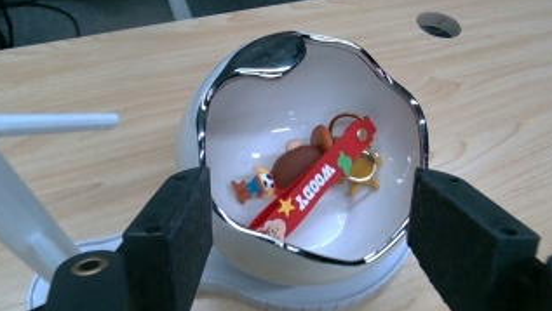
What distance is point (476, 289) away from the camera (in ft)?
0.247

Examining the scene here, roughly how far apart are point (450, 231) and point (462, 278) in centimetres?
1.0

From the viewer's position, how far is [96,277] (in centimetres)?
6.2

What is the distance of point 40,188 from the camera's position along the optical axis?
1.036ft

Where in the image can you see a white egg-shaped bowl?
(307, 150)

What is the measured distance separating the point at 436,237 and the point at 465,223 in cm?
1.3

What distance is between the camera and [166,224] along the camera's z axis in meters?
0.074

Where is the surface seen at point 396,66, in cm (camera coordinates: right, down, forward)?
(14.0, -10.3, 44.6)

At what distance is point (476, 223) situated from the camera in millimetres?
75

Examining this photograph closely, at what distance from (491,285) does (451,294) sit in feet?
0.045

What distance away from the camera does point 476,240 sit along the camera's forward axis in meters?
0.075

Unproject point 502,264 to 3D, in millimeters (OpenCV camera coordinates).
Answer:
(43, 21, 70)

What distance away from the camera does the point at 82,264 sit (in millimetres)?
66

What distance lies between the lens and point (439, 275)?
0.290ft

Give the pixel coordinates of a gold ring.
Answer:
(363, 169)
